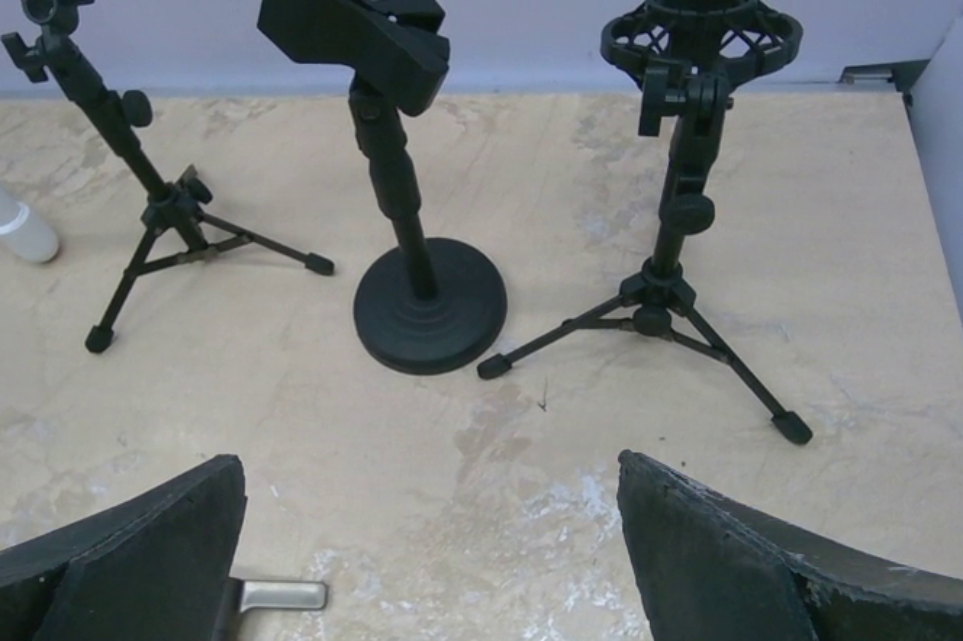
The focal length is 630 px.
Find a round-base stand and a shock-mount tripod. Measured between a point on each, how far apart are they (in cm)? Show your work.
Round-base stand: pixel (427, 337), depth ≈ 42.9 cm
Shock-mount tripod: pixel (119, 115), depth ≈ 38.2 cm
Offset across the image ≈ 23.0 cm
Depth offset = 42.9 − 38.2 = 4.7 cm
Distance = √(offset across the image² + depth offset²) = √(23.0² + 4.7²) = 23.5 cm
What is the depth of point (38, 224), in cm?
51.1
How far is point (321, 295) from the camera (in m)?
0.479
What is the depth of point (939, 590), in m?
0.066
